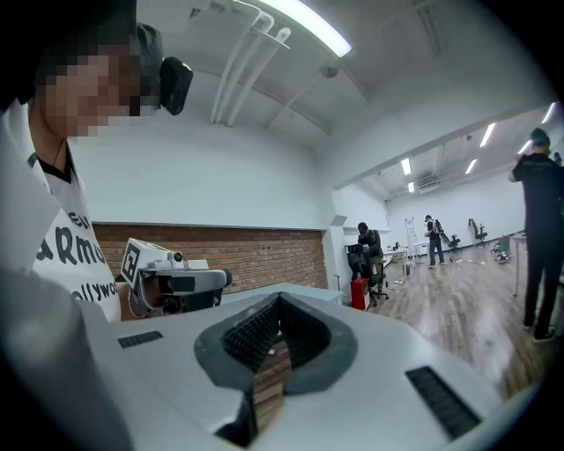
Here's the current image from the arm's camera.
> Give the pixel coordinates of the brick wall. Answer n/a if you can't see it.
(264, 252)
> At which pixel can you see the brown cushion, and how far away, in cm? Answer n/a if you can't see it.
n/a
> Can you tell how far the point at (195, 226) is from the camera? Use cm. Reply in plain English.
The estimated depth of the point at (195, 226) from the camera is 115 cm.
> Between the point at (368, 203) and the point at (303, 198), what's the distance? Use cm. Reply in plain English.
The distance from the point at (368, 203) to the point at (303, 198) is 323 cm.
